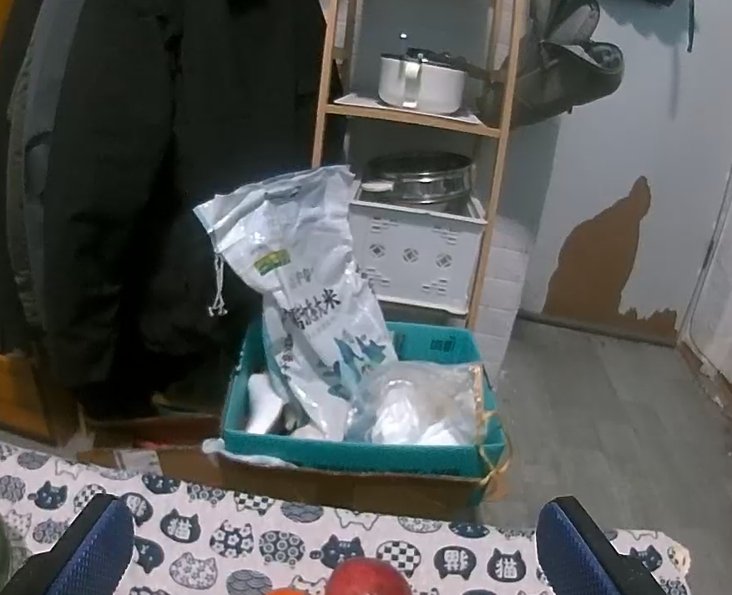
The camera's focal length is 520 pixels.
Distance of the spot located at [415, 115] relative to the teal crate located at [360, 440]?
about 49.8 cm
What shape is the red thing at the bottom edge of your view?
It looks round.
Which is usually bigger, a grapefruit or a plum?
A grapefruit
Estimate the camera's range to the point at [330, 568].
about 41.1 cm
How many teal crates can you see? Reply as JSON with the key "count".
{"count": 1}
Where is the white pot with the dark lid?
It is on a shelf of the wooden rack, above the white plastic basket.
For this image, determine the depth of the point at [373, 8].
about 95.3 cm
